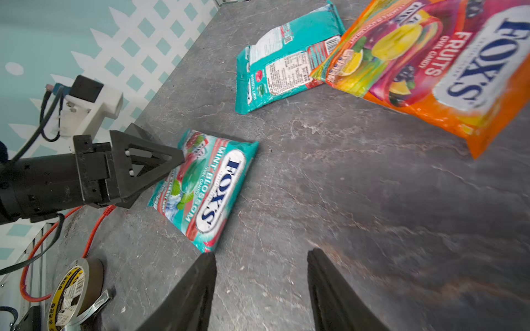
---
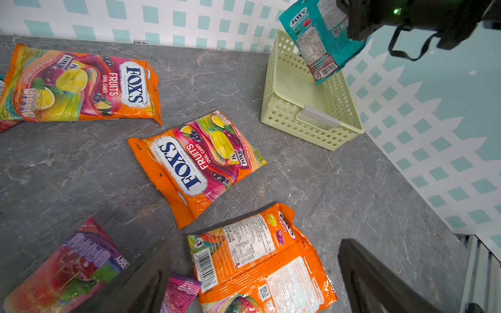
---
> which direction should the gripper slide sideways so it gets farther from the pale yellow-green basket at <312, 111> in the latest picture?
left
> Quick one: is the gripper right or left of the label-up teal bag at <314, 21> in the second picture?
left
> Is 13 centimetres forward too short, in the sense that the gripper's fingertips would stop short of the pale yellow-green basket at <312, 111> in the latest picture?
yes
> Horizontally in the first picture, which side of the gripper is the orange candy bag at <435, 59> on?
right
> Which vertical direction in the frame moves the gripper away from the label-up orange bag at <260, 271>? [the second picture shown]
up
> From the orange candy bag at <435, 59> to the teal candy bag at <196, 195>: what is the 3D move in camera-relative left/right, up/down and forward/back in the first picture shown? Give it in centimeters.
left: 24.5, down: 13.0, forward: 7.1
